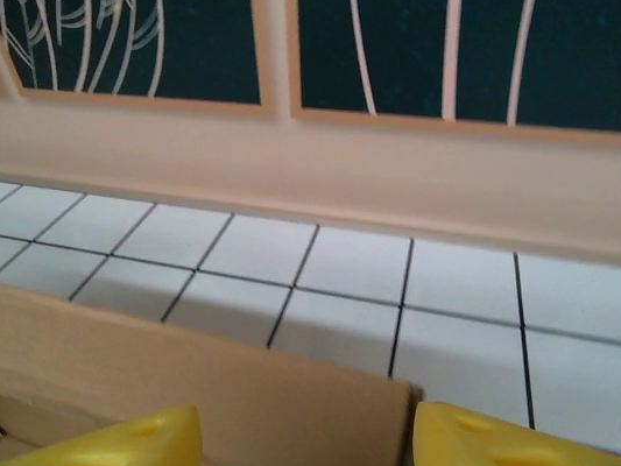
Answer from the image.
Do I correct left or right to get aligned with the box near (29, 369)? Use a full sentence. The box lies to the gripper's left.
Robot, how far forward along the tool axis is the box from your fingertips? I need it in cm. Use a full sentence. The fingertips would draw level with the box after a forward move of 6.7cm.
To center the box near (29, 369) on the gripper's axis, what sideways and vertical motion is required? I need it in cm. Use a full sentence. To center the box near (29, 369) on the tool axis, the gripper moves 10.3cm to the left and 4.2cm down.
